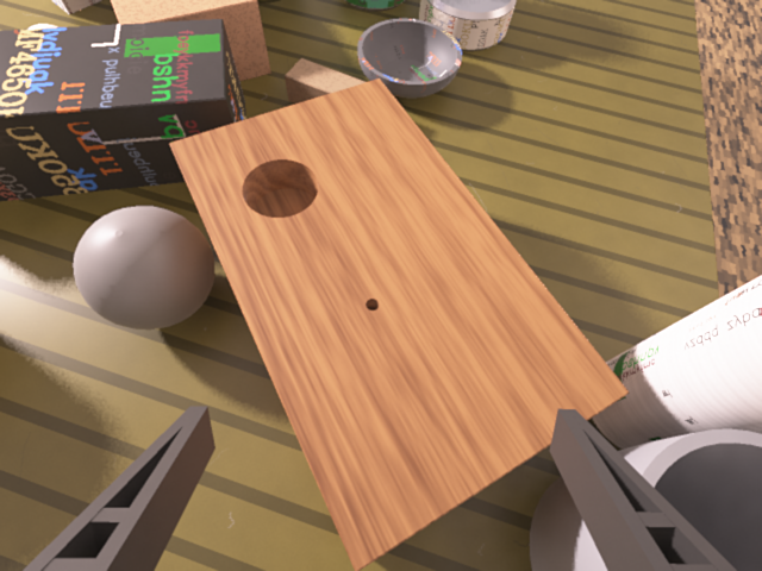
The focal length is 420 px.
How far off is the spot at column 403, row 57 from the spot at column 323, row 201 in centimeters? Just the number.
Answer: 24.3
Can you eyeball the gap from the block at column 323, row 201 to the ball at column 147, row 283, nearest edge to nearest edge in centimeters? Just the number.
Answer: 0.5
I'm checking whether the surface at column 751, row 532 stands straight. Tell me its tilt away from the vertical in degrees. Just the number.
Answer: 4
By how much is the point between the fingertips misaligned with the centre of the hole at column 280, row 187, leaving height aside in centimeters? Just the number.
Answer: 12.7
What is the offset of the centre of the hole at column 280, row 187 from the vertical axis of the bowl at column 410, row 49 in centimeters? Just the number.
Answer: 20.8
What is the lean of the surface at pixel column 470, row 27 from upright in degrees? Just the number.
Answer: 0
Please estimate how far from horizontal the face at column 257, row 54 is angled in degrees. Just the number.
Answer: 90
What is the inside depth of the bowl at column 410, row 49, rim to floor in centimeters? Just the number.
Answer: 2.4
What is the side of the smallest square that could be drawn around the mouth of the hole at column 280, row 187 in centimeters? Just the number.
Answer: 3.6
